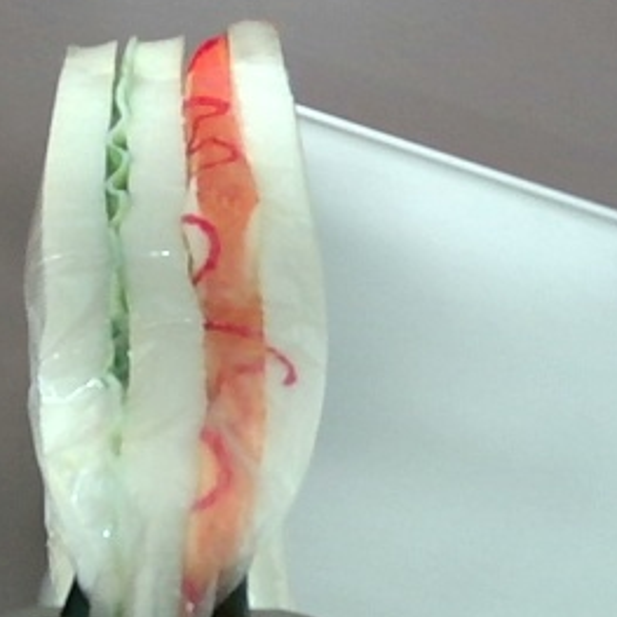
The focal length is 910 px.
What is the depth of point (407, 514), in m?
0.398
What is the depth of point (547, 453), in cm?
39.0
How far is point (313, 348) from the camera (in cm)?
14.6
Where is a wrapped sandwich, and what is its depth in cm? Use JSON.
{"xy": [170, 383], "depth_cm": 13.8}
